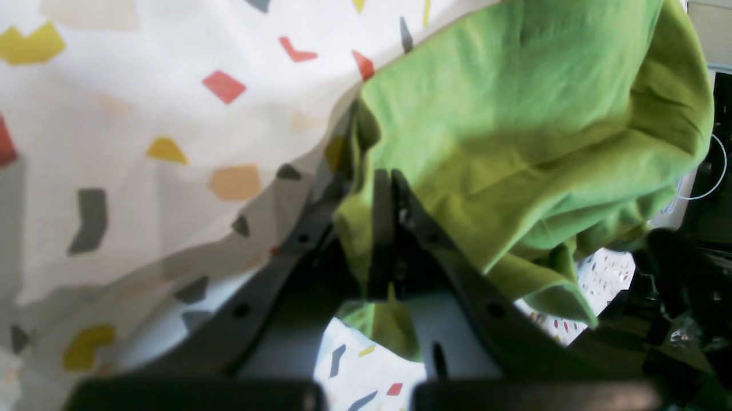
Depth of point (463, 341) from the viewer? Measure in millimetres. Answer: 65
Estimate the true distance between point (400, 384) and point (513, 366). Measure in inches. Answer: 4.9
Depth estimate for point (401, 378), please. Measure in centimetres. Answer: 15.9
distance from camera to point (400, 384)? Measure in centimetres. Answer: 15.9
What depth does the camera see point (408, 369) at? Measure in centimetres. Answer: 16.0
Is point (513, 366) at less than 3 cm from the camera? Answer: nope
